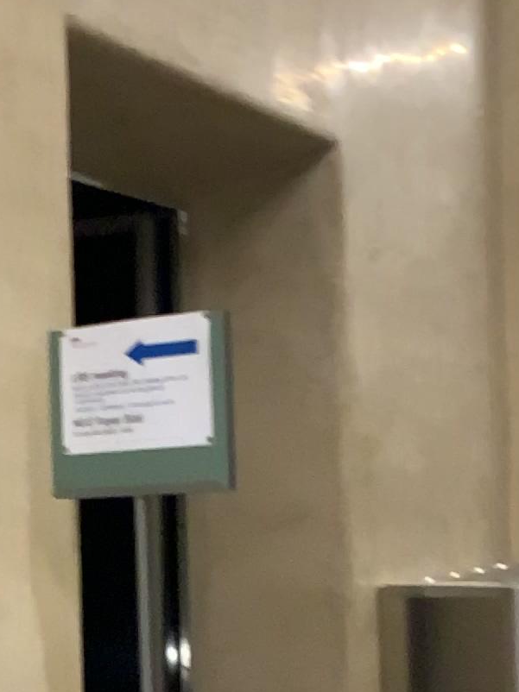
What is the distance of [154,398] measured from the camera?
3077 millimetres

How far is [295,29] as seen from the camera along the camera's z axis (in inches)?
200

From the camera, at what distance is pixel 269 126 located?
4.92 meters

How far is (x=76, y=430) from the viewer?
10.3ft
